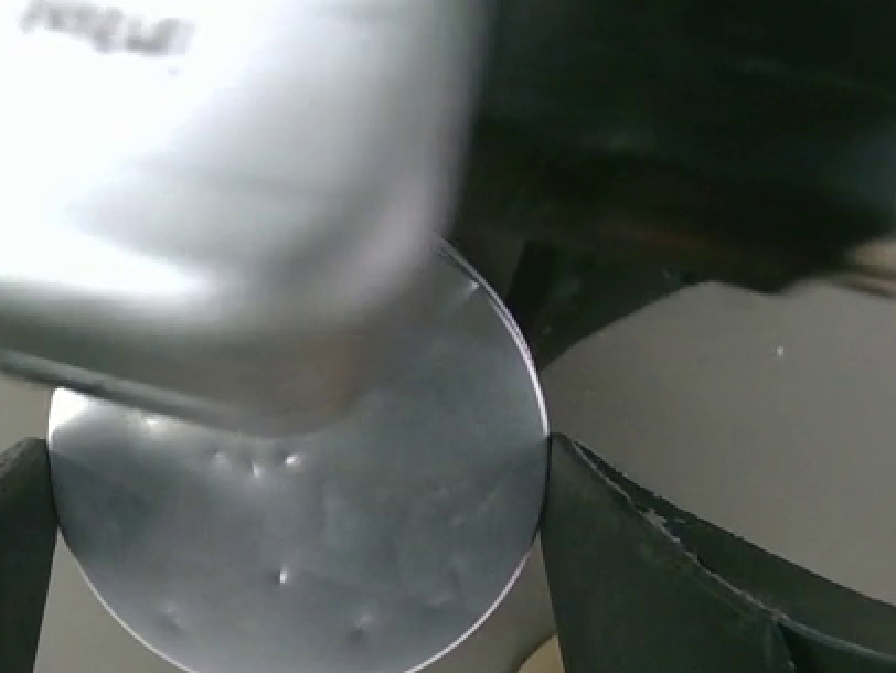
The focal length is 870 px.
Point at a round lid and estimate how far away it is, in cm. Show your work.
Pixel: (314, 565)
Endpoints: (91, 584), (546, 421)
Size in the image = sqrt((546 - 91)^2 + (584 - 421)^2) = 483 px
Actual size: about 7.9 cm
Depth = focal length * actual size / size in the image = 870 * 7.9 / 483 = 14.2 cm
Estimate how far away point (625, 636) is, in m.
0.108
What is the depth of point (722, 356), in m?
0.197
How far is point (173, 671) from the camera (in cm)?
21.9
